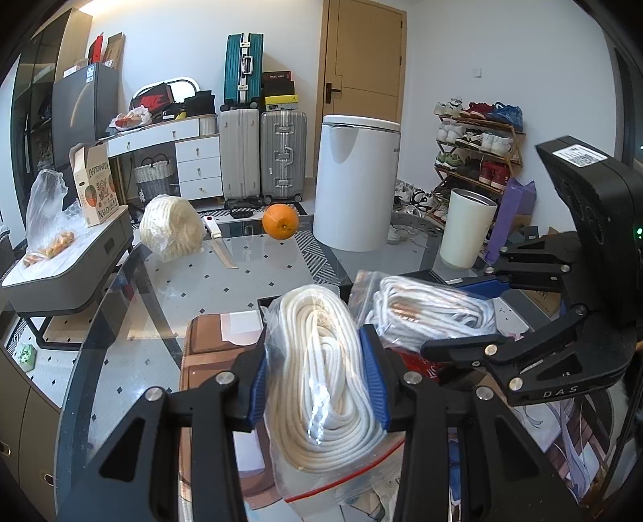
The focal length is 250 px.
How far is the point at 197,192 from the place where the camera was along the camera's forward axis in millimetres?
1674

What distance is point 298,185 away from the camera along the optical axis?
1.88m

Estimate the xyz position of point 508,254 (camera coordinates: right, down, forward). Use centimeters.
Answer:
(15.0, -1.0, 15.4)

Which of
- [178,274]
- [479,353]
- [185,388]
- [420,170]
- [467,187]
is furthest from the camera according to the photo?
[420,170]

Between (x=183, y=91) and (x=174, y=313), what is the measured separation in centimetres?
216.4

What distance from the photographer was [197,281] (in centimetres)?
32.4

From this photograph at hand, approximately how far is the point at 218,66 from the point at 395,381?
2.36 metres

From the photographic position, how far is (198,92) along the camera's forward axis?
1317 millimetres

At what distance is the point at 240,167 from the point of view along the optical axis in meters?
1.66

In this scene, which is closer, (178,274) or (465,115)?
(178,274)

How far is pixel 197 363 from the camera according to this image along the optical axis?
208 mm

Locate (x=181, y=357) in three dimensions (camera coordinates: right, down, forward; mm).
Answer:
(-143, 93, 213)

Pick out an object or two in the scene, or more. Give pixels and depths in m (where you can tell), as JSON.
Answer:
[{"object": "knife", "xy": [219, 245], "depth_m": 0.409}, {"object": "cream cup", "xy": [466, 229], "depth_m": 0.341}, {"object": "glass table", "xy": [249, 281]}, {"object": "orange", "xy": [280, 221], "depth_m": 0.401}, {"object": "white bin", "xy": [356, 189], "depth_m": 0.369}]

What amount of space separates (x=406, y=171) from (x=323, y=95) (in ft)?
3.77

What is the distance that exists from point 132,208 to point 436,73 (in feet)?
9.83

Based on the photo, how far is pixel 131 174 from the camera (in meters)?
1.59

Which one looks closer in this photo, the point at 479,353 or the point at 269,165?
the point at 479,353

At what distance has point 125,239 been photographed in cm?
85.0
